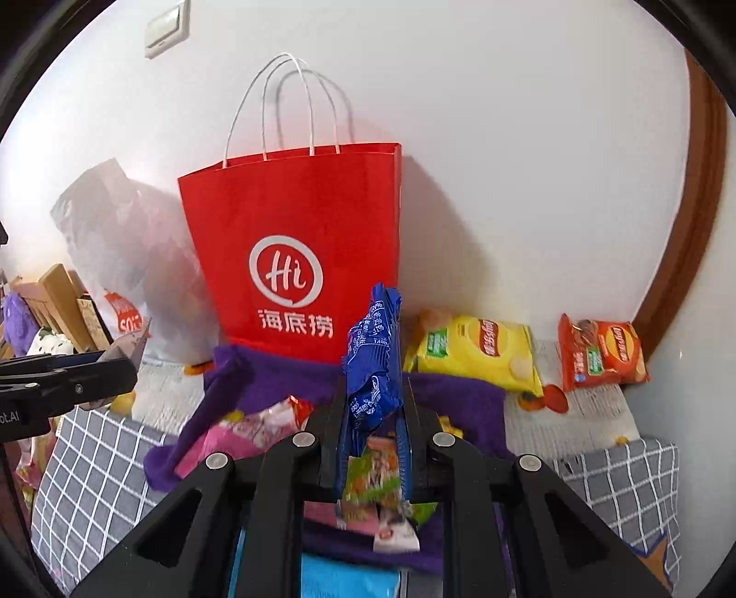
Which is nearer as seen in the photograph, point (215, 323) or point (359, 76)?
point (359, 76)

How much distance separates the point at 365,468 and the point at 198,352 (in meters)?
0.301

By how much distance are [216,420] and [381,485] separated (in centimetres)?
21.8

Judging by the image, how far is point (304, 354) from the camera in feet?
1.129

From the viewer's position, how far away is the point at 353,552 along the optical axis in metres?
0.170

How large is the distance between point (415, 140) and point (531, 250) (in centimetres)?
20.8

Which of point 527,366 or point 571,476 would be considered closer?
point 571,476

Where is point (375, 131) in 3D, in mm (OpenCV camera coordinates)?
(1, -204, 272)

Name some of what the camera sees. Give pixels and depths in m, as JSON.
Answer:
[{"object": "blue wrapper", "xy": [372, 354], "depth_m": 0.100}, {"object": "red paper bag", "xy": [294, 257], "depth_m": 0.267}, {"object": "purple cloth", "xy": [455, 395], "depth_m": 0.308}]

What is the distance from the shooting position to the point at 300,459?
72 mm

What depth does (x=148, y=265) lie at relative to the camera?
266mm

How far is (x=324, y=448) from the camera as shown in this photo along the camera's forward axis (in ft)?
0.250

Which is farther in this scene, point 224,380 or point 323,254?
point 224,380

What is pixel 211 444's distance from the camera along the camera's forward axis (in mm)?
210

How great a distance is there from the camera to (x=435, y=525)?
8.06 inches

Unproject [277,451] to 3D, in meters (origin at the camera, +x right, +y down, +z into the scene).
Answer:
(-0.028, 0.040, 0.072)

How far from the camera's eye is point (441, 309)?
1.336ft

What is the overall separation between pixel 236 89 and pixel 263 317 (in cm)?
29.5
